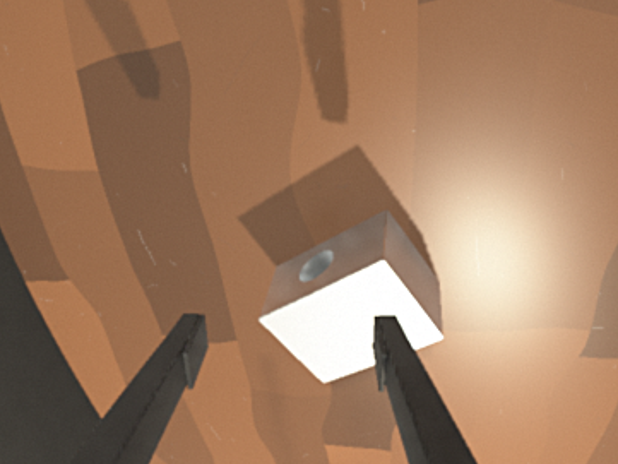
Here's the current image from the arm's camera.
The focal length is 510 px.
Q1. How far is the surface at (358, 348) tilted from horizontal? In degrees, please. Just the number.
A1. 0

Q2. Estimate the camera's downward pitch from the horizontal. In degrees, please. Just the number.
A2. 54

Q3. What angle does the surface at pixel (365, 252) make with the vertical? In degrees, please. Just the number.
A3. 0

